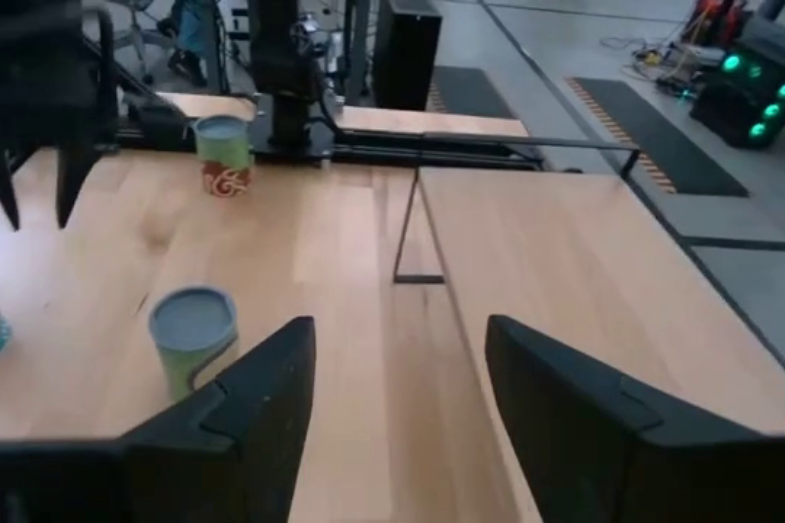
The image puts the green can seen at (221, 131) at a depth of 56.9 centimetres.
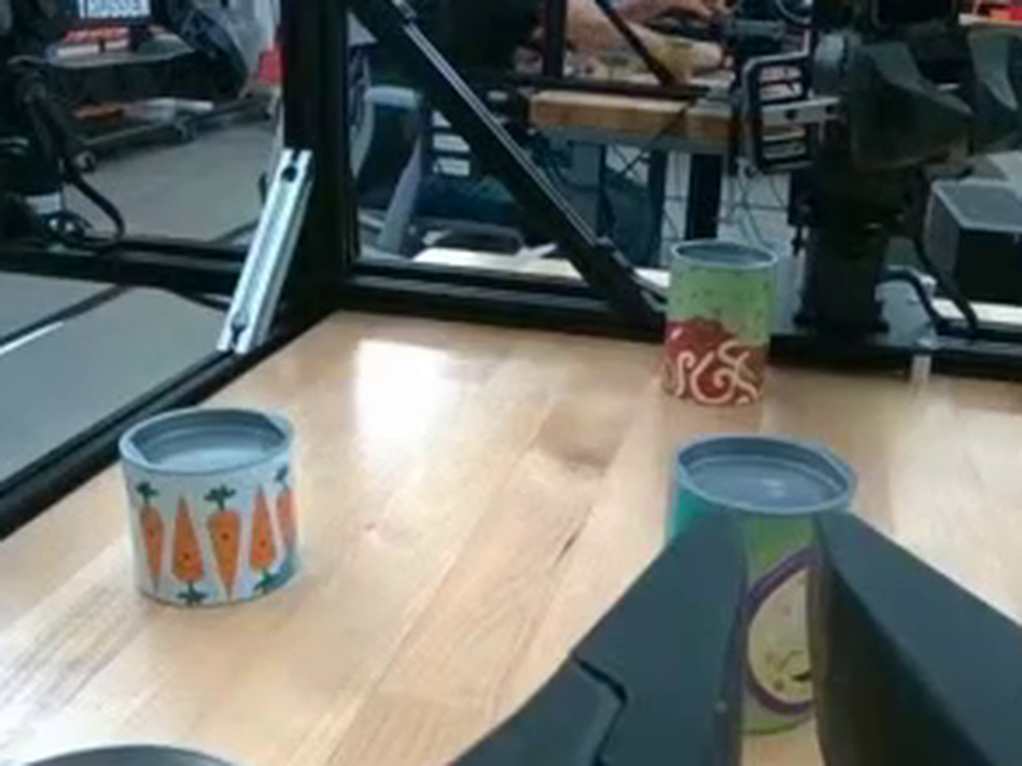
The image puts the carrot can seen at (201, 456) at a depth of 44.0 centimetres.
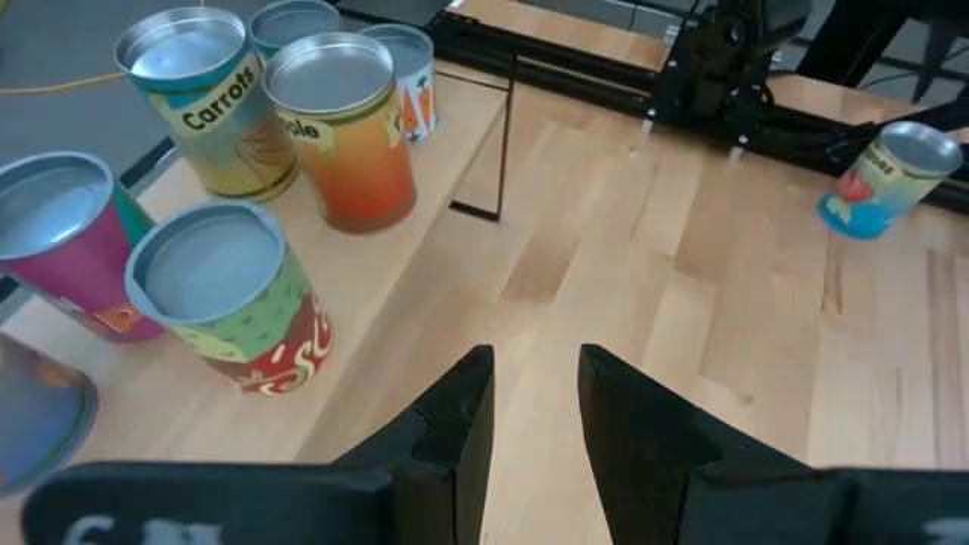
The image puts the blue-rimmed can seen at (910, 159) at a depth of 43.5 centimetres.
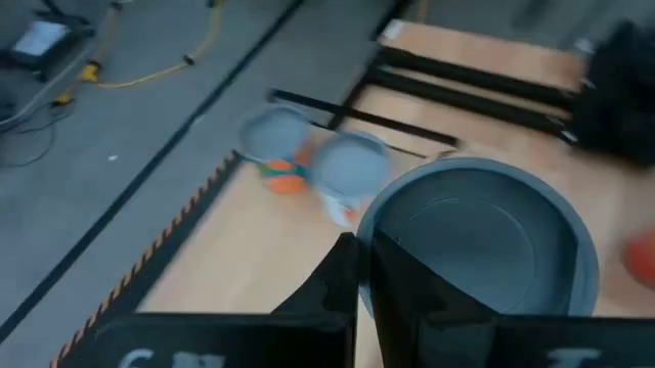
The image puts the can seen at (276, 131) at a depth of 30.1 centimetres.
